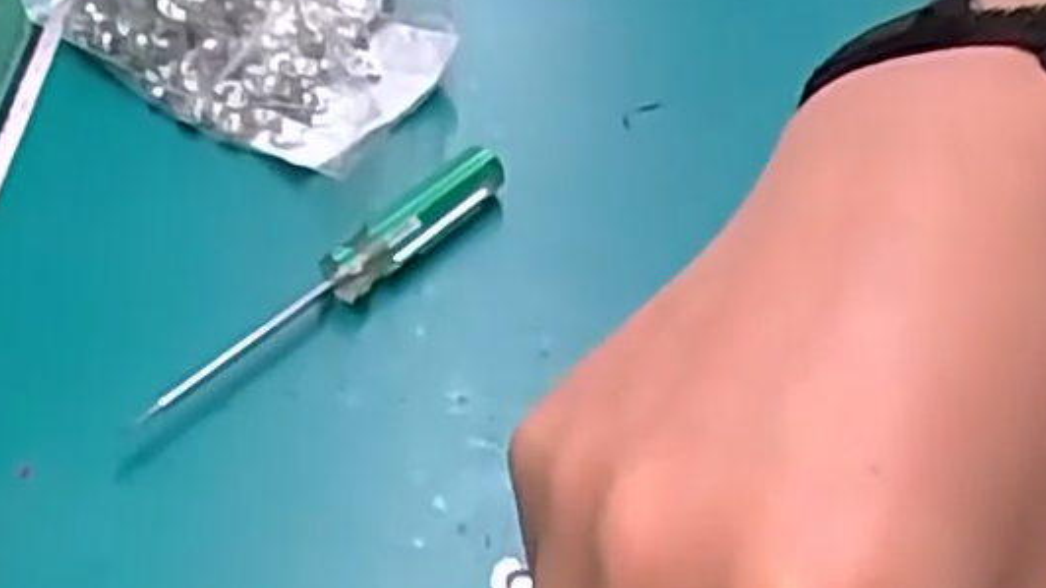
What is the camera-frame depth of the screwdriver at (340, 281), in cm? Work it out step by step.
Edge pixels: (143, 422), (497, 156)
Real size parallel to the image plane ≈ 10.7 cm
Size in pixels = √((497 − 143)² + (422 − 156)²) = 443 px
Focal length ≈ 1300 px
Depth = focal length × real size ÷ size in pixels = 1300 × 10.7 ÷ 443 = 31.4 cm
